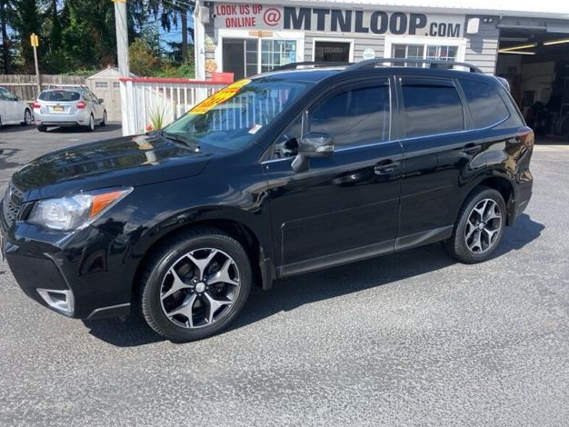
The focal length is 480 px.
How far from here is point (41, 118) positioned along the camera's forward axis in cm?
1612

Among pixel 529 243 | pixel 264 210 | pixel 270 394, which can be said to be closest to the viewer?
pixel 270 394

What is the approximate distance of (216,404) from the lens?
106 inches

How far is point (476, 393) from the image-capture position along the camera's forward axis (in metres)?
2.84

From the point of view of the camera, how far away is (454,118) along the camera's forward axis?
4446 millimetres

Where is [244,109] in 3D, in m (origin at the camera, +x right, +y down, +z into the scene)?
(-0.33, -0.84, 3.92)

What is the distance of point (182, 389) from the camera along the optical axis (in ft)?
9.24

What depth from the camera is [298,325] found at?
357 centimetres

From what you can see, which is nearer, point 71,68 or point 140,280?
point 140,280

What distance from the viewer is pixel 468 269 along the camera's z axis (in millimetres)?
4698

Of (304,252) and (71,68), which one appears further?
(71,68)

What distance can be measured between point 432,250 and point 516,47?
1647cm

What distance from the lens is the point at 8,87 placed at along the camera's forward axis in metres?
24.0

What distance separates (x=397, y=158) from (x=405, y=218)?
0.53 meters

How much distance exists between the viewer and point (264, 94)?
3970 millimetres

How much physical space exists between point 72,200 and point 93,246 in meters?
0.31

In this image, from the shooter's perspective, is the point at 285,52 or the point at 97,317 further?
the point at 285,52

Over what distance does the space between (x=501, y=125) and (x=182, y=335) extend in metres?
3.60

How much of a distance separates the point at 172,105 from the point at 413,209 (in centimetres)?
635

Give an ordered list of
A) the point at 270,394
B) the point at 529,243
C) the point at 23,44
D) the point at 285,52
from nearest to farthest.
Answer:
1. the point at 270,394
2. the point at 529,243
3. the point at 285,52
4. the point at 23,44

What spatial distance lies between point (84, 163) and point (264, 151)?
124 centimetres

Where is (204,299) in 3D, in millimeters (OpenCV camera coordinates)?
(-542, 585, 3303)

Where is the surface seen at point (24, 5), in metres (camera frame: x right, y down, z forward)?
(-17.05, -13.60, 31.74)
